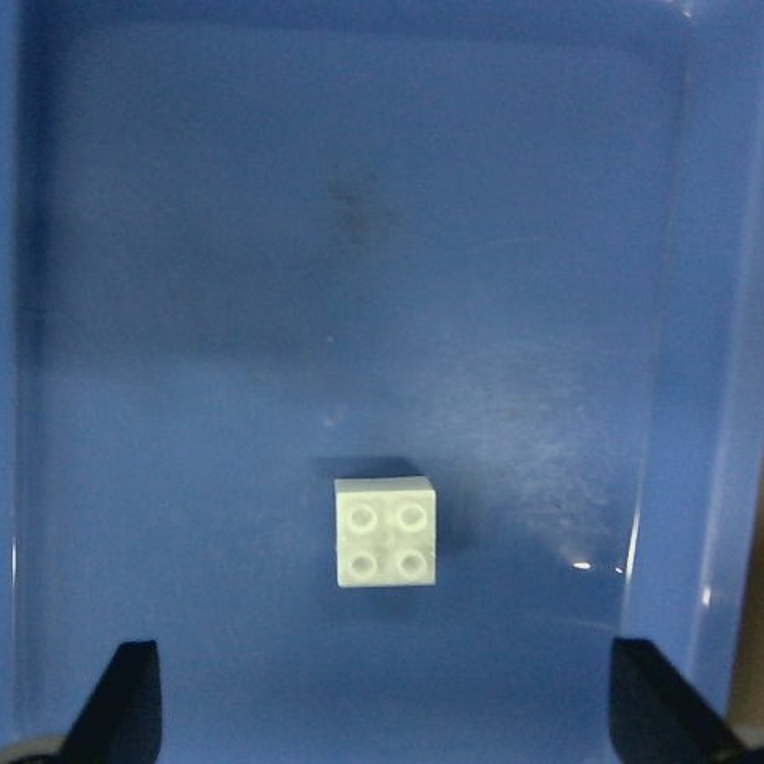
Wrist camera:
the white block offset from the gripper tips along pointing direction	10.8 cm
